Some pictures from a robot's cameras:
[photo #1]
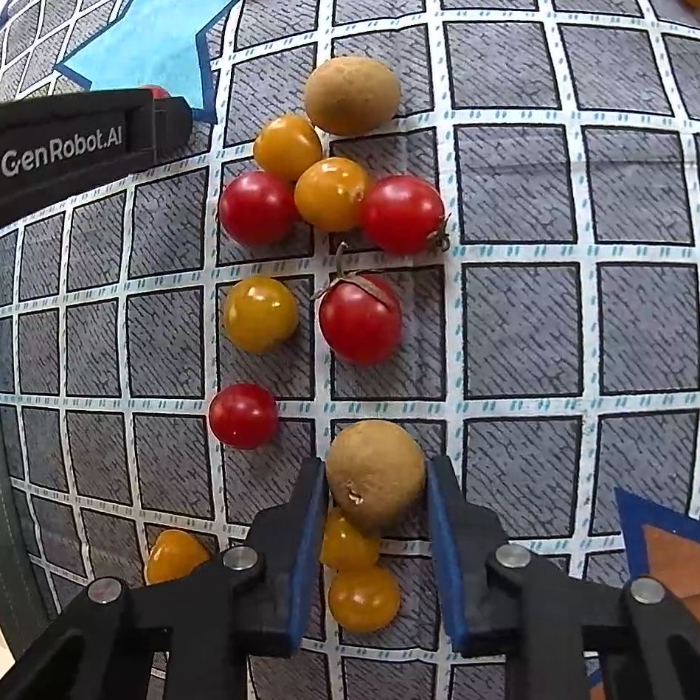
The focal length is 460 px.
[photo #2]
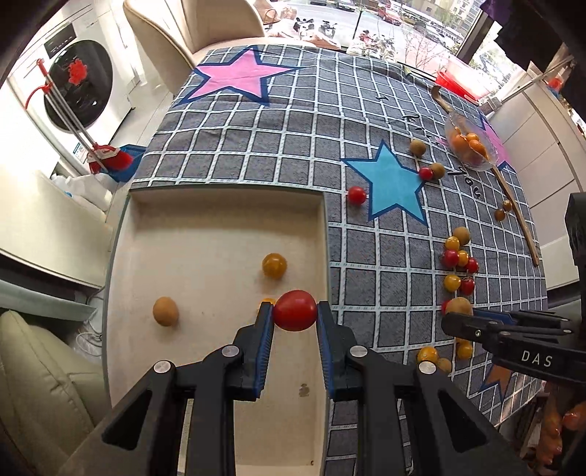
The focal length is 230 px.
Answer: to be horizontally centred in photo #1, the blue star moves right.
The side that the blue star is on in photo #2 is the right.
